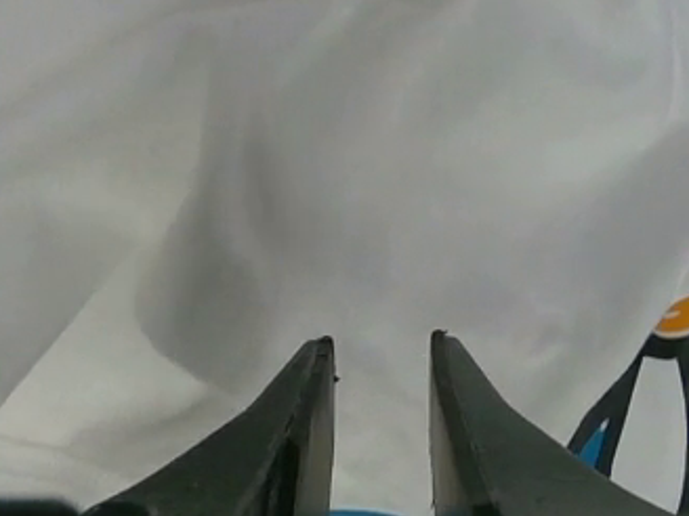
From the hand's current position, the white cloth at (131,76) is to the left.
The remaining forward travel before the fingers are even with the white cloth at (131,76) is 1.9 inches.
